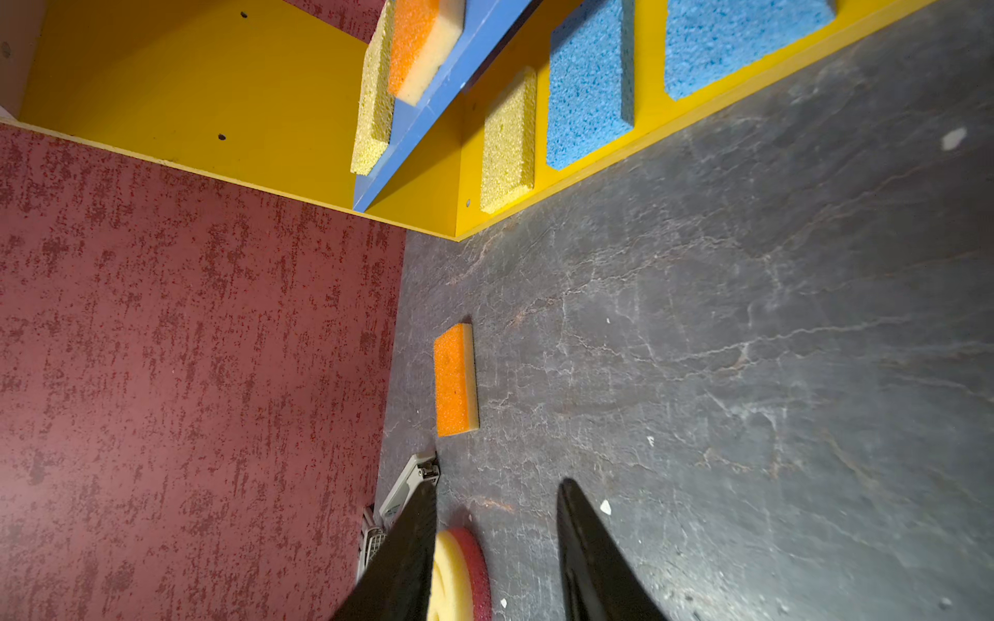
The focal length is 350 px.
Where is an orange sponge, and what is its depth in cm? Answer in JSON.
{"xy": [457, 410], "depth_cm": 39.4}
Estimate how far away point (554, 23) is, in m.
0.332
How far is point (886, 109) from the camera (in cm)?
15.1
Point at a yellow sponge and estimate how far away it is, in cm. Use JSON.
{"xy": [509, 128], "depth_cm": 35.7}
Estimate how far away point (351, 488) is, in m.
0.690
